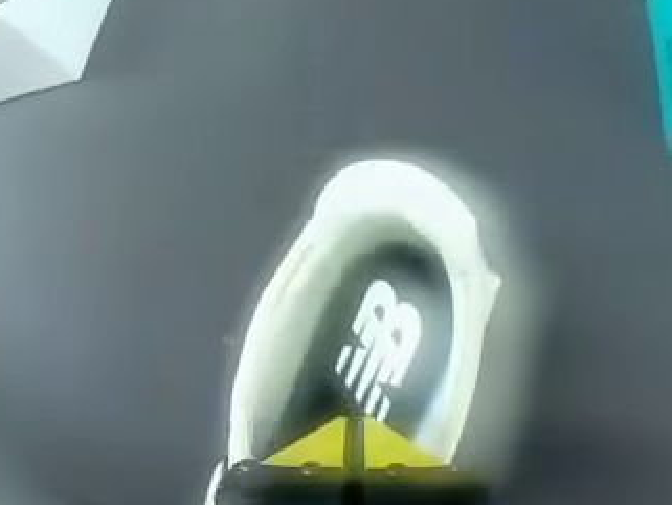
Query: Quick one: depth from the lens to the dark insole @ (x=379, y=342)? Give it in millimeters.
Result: 181 millimeters or so.
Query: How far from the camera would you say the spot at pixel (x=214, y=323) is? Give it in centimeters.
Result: It's roughly 24.1 centimeters from the lens.
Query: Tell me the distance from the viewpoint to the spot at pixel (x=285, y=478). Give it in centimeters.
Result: Around 8.3 centimeters.
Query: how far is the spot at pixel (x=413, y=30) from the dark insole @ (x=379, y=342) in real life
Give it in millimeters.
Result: About 192 millimeters, straight-line.
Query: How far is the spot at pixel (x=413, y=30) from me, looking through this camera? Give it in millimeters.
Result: I'd say 250 millimeters.
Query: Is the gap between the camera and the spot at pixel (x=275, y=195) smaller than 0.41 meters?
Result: Yes
